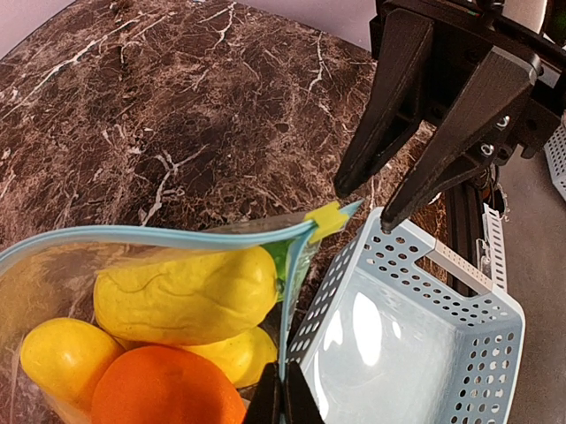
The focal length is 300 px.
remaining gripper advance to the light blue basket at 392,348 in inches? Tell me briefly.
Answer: It's 4.8 inches.
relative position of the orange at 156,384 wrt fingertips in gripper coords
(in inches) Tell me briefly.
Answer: Should be 2.0 inches left, 0.7 inches down and 0.1 inches forward.
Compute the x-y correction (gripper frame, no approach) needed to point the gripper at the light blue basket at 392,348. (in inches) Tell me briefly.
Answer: Go 4.3 inches right and 5.4 inches down.
